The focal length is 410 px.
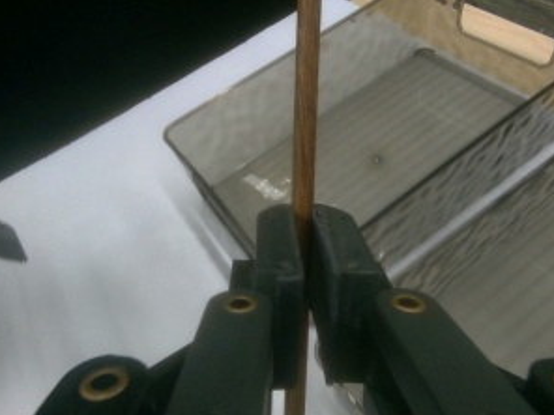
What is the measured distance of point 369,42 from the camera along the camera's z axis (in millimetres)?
349

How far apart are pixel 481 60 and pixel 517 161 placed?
11.0 cm

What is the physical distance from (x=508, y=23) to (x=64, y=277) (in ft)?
1.303

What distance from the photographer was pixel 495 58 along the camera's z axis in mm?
337

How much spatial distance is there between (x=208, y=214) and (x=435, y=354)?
28.5cm

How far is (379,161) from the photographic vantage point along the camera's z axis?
1.066 ft

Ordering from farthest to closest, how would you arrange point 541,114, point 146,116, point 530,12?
point 146,116 > point 530,12 > point 541,114

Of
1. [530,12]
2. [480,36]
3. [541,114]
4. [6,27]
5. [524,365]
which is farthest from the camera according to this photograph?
[6,27]

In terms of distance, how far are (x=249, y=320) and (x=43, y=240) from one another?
13.75 inches

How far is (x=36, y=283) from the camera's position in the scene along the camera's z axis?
1.067 ft

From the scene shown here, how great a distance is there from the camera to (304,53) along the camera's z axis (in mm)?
82

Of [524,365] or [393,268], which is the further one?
[393,268]

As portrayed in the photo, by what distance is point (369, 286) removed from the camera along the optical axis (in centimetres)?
7.4

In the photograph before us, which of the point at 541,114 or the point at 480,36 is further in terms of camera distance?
the point at 480,36

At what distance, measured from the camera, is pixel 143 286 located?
0.997ft

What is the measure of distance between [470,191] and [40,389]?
1.050 ft

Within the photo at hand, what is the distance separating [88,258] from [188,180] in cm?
10.5

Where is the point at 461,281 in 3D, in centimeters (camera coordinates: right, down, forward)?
(11.5, 4.6, 25.7)

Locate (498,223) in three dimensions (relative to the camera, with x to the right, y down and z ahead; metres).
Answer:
(0.123, 0.009, 0.229)

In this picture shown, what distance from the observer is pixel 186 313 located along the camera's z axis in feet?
0.936

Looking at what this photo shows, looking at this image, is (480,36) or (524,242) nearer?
(524,242)

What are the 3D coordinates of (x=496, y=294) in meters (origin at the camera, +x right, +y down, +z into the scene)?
(0.133, 0.053, 0.249)

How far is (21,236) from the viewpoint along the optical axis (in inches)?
14.10
